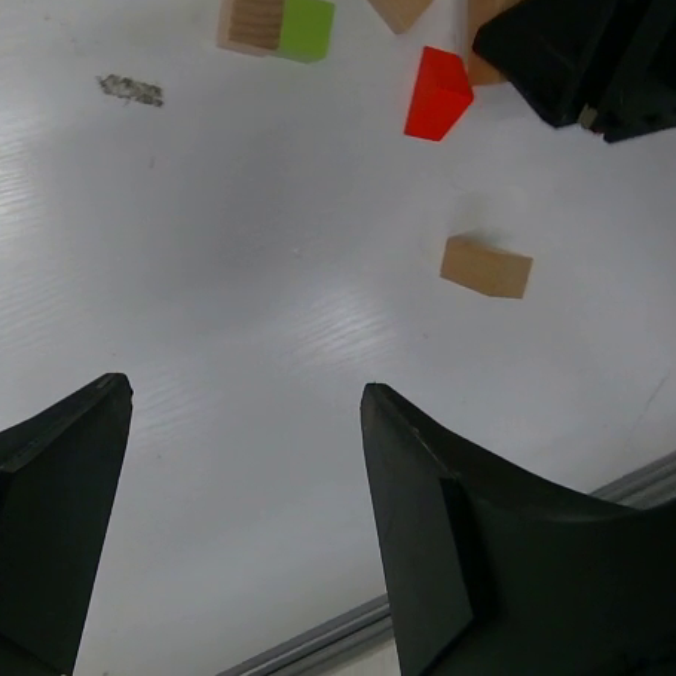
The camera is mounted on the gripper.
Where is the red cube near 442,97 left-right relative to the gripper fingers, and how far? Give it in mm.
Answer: For the red cube near 442,97: 99 millimeters right.
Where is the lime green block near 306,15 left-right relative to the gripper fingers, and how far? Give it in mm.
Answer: For the lime green block near 306,15: 24 millimeters right.
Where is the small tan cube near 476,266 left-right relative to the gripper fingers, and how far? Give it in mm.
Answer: For the small tan cube near 476,266: 127 millimeters right.
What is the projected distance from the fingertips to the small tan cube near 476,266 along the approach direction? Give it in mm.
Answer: 160 millimeters ahead.
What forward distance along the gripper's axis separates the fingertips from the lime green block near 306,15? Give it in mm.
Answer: Looks like 206 millimeters.
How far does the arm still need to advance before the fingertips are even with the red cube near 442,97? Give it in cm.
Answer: That'd be 21.1 centimeters.
